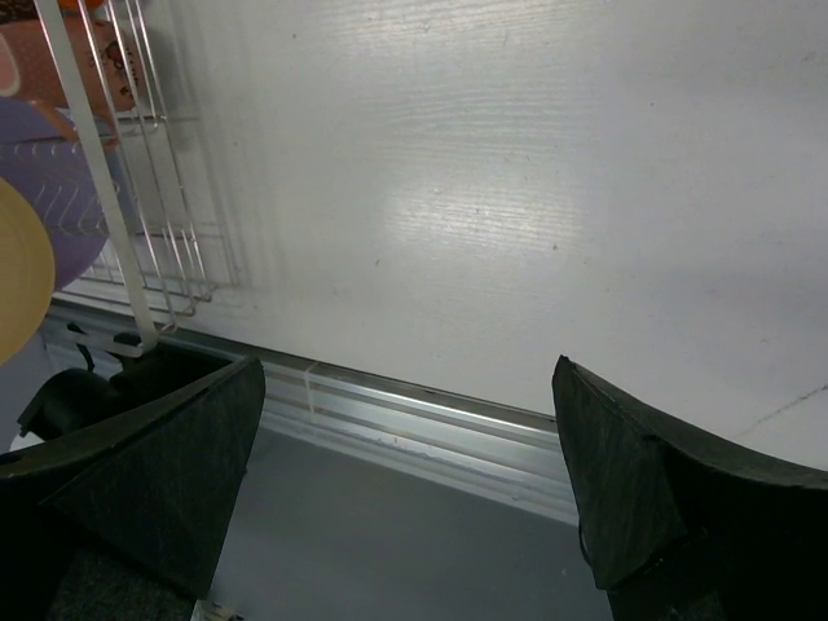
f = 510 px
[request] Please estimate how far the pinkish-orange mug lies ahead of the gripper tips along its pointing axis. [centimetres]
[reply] 27.0 centimeters.
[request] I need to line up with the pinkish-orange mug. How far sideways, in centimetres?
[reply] Left: 27.7 centimeters.
